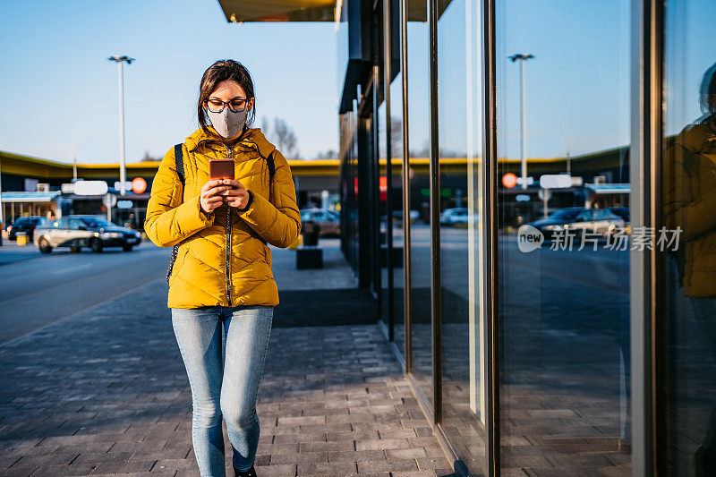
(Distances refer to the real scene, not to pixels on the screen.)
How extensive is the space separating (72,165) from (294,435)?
44.5m

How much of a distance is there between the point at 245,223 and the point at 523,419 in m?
1.36

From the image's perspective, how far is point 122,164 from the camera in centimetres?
4053

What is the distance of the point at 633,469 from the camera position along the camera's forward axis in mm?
1534

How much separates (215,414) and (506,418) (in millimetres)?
1194

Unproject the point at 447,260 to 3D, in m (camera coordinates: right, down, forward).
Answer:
(0.53, 0.13, 3.78)

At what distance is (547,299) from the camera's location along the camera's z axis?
7.41 ft

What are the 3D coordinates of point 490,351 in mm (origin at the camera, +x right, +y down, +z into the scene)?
(558, 473, 2705)

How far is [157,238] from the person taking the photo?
2.61m

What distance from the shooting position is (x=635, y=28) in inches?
55.0

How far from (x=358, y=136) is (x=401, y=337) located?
6193 millimetres

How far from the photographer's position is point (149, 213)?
8.82 ft

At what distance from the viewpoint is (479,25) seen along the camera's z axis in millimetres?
2818

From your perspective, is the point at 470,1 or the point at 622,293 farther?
the point at 470,1

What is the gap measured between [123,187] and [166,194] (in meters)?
44.3

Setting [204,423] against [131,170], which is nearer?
[204,423]

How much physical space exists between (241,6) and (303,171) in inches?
1569

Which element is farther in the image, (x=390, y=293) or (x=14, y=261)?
(x=14, y=261)

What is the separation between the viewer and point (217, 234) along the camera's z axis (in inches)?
103

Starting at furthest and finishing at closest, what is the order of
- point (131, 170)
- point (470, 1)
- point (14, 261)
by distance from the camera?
point (131, 170) > point (14, 261) > point (470, 1)

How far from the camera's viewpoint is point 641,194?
54.8 inches

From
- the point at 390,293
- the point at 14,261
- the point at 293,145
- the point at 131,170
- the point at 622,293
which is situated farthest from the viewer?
the point at 293,145

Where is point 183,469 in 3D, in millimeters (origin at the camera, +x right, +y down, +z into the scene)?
(-948, 1251, 3492)
